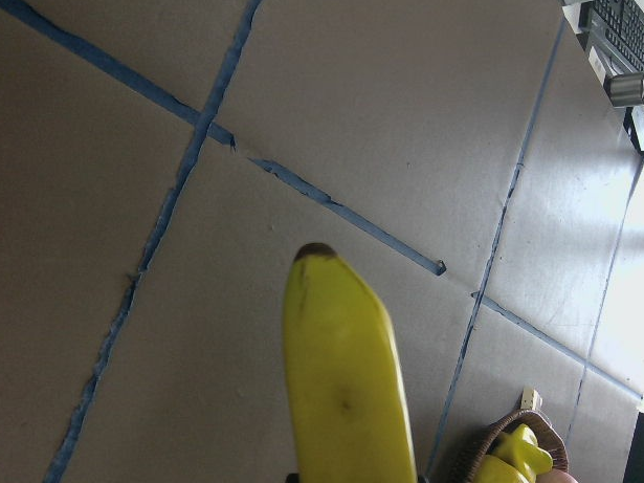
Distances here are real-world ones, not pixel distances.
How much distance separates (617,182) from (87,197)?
874mm

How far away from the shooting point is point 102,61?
277 millimetres

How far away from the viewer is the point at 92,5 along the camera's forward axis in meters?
0.271

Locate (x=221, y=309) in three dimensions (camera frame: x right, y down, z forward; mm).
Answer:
(-71, 48, 346)

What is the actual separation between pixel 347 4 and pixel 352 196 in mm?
155

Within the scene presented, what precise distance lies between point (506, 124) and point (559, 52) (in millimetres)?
168

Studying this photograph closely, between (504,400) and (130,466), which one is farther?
(504,400)

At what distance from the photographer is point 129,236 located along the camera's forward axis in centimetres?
29.7

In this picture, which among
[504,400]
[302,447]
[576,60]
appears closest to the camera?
[302,447]

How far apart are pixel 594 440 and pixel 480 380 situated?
489 millimetres

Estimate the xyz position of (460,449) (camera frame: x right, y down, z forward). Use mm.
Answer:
(167, 251, 586)

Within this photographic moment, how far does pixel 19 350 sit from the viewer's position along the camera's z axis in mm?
264

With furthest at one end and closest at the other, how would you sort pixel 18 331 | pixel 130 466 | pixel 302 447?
pixel 130 466
pixel 18 331
pixel 302 447

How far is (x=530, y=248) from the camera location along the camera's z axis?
654 millimetres

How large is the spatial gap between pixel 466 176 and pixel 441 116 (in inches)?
3.09

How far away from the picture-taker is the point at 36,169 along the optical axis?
0.261 m

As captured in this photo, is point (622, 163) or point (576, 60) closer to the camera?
point (576, 60)

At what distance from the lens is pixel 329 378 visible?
0.126 metres

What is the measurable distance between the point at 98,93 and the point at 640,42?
47.95 inches

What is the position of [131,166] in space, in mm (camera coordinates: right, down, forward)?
(-115, -45, 294)

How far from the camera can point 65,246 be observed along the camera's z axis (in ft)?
0.900

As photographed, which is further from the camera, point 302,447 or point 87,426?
point 87,426

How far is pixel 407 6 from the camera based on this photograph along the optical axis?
1.453ft
